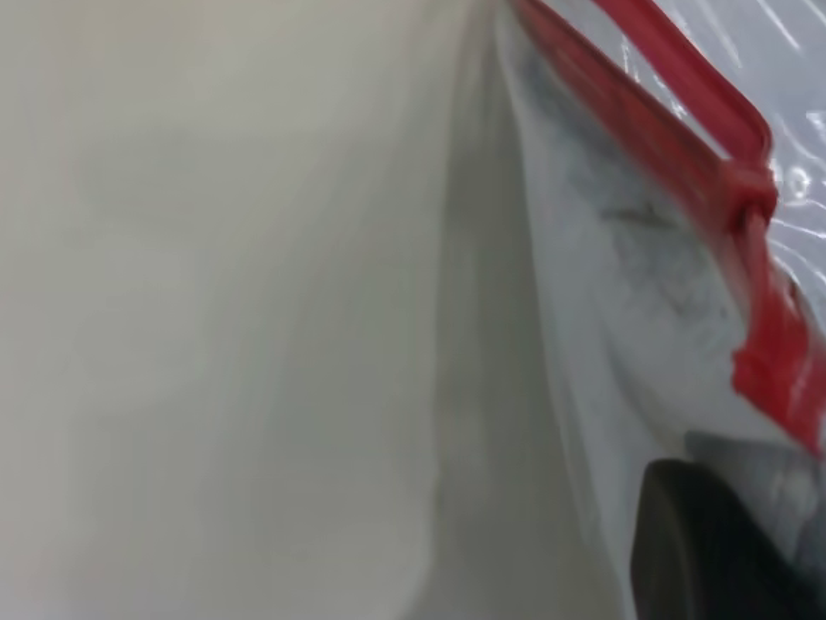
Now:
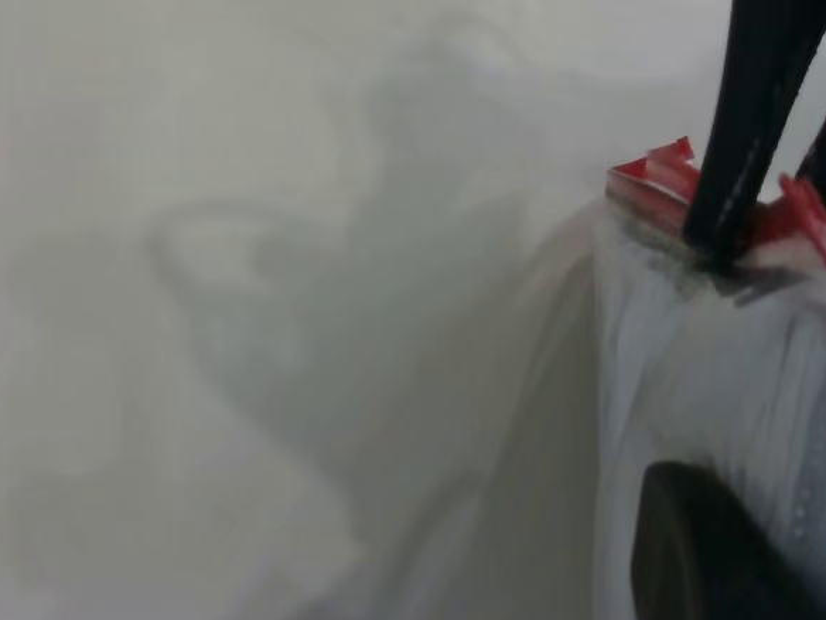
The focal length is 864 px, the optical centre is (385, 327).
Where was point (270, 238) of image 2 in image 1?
out of view
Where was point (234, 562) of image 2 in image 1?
[305, 210]
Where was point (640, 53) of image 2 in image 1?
out of view
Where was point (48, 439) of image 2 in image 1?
[112, 153]
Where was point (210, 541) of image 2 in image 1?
[279, 199]
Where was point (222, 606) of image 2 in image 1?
[306, 244]
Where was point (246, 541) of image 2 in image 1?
[311, 192]
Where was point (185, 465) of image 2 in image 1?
[238, 145]
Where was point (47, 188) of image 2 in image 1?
out of view
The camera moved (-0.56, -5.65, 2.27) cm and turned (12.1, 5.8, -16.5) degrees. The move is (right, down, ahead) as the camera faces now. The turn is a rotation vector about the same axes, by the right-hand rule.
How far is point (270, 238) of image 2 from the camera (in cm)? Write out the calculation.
In image 1: out of view, so can't triangulate
Depth by eye ≈ 29.8 cm
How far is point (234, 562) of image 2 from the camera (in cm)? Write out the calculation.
In image 1: (305, 210)
Lens distortion: small
Without the rotation = (305, 210) rotated by (-12.1, -5.8, 16.5) degrees = (228, 360)
Parallax in y = 360 − 562 = -202 px
Pixels from centre = 360 − 327 = 33 px
Depth = (focal length × move down − pixels from centre × move ahead) / parallax = (864 × (-5.65) − 33 × 2.27) / (-202) = (-4881.6 − 74.91) / (-202) = -4956.51 / (-202) = 24.5 cm
